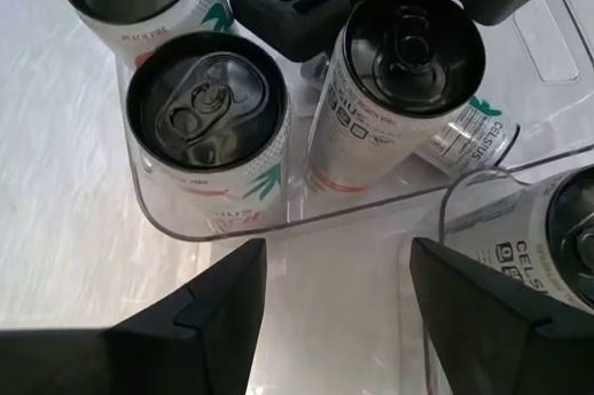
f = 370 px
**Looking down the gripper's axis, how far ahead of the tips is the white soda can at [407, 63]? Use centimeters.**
Roughly 5.3 cm.

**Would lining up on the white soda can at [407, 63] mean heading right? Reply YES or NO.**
YES.

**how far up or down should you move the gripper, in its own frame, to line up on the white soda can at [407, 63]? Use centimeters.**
Up by 5.1 cm.

